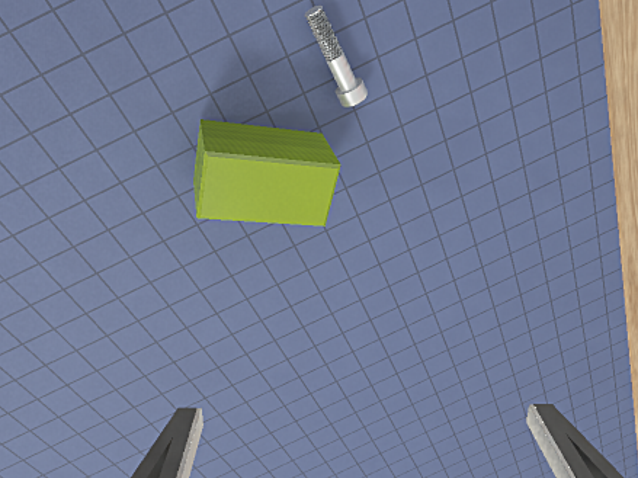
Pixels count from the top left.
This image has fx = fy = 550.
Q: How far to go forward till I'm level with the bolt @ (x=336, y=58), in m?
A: ~0.138 metres
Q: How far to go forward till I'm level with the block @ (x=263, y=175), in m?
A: ~0.114 metres
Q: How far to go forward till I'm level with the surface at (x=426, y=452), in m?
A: ~0.227 metres
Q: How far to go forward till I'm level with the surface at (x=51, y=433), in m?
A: ~0.157 metres
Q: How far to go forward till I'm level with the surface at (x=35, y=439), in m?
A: ~0.155 metres
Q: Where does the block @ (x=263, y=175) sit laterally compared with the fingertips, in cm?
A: left: 3.0 centimetres
